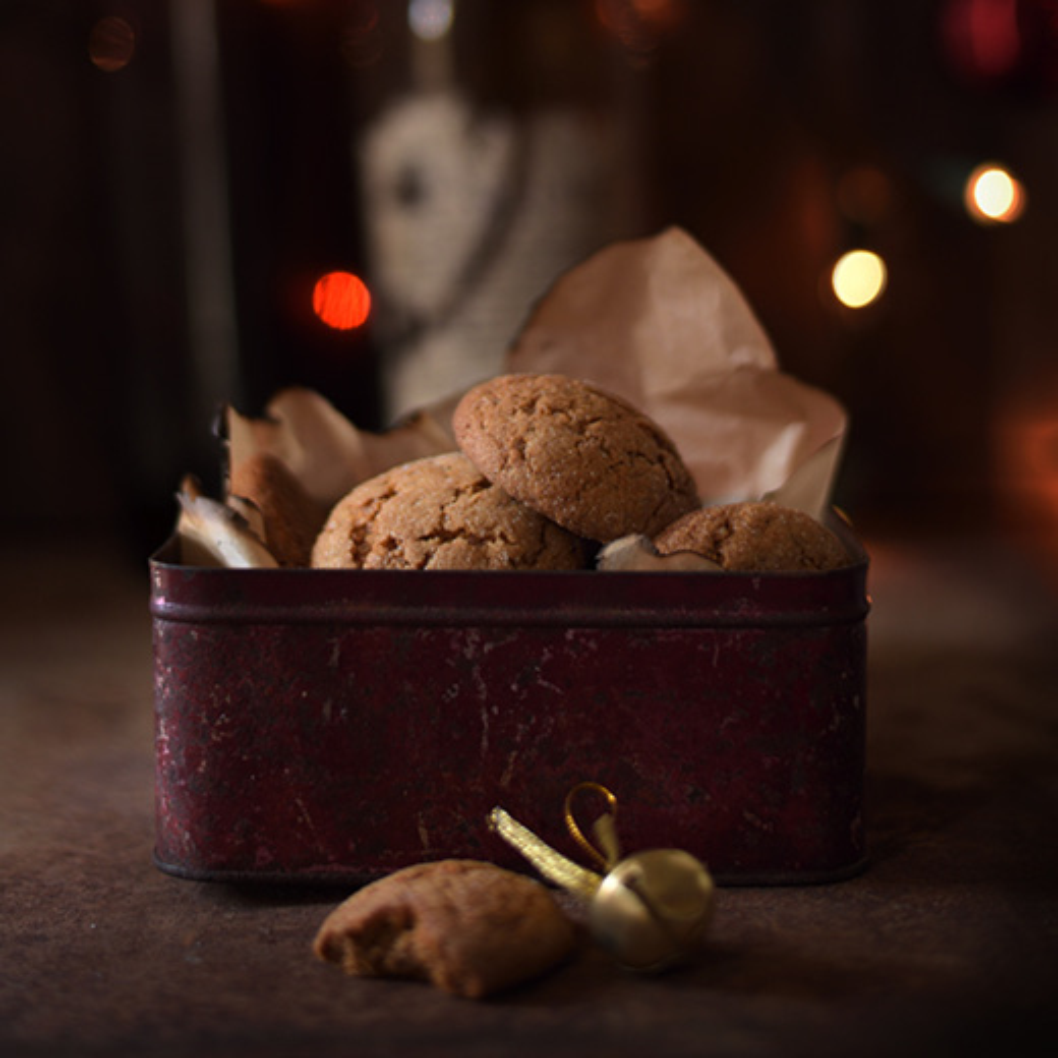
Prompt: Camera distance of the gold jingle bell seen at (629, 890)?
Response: 41.9 cm

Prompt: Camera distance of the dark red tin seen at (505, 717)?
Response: 45.9 cm

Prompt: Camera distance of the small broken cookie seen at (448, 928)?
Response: 41.7 cm

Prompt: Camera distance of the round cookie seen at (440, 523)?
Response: 48.8 cm

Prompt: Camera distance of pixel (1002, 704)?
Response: 65.0 cm

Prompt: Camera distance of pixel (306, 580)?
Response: 45.5 cm

